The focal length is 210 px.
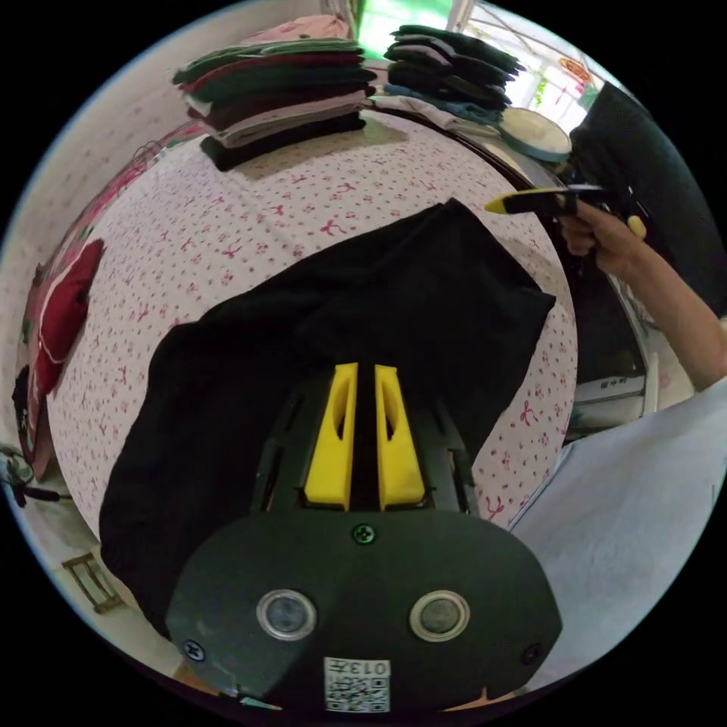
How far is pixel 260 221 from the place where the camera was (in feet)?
0.83

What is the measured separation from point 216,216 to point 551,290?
610 mm

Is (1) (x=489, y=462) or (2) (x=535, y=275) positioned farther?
(2) (x=535, y=275)

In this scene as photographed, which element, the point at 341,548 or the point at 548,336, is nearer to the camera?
the point at 341,548

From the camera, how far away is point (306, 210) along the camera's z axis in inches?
10.43

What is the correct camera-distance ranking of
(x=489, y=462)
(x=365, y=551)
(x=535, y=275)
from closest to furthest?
(x=365, y=551) < (x=489, y=462) < (x=535, y=275)

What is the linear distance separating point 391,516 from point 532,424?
288 mm

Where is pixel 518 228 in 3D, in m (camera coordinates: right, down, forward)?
(0.311, -0.295, 0.319)

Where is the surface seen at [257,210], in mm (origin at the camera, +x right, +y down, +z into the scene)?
(-177, -256, 259)

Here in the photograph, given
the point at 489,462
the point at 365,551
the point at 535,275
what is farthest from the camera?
the point at 535,275

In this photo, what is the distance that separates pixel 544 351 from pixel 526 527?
265 mm

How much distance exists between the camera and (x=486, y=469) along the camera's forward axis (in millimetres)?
217

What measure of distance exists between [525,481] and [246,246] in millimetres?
502

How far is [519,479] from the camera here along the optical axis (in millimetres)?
218

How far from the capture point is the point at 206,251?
0.23 meters

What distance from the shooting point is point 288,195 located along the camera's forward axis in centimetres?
27.0

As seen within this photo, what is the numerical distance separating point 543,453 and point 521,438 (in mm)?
56

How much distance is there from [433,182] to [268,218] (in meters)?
0.32

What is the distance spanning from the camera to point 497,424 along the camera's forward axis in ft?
0.75

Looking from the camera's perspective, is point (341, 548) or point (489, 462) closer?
point (341, 548)

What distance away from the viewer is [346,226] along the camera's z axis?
0.867 ft

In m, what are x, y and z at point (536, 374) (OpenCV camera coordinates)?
(0.241, 0.006, 0.251)

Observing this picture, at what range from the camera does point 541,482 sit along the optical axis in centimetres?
22.1
